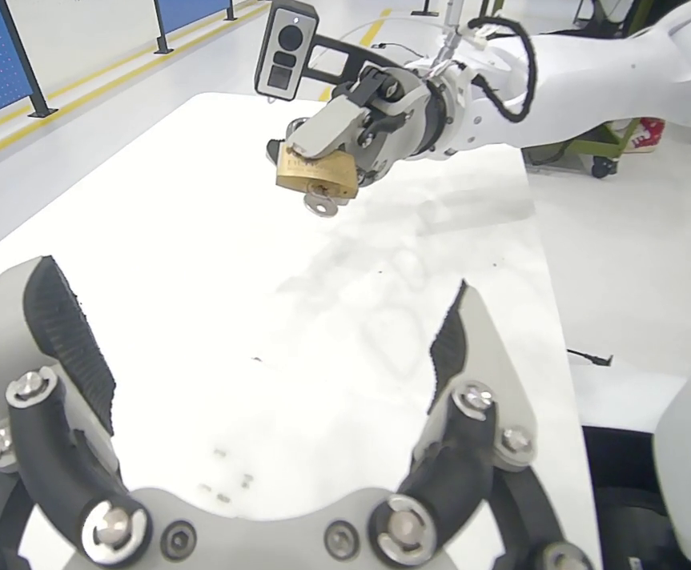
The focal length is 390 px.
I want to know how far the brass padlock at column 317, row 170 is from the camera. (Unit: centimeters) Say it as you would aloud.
Twenty-one centimetres
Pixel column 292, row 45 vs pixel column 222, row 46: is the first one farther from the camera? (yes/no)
No
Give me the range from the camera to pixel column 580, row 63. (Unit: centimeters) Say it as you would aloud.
Thirty-eight centimetres
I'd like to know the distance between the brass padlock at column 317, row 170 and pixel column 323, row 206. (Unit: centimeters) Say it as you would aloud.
Two centimetres
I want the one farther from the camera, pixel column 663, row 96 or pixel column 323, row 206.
Pixel column 663, row 96
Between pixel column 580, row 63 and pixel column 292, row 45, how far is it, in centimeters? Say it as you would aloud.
Twenty-eight centimetres
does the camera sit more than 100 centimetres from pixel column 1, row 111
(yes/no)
Yes
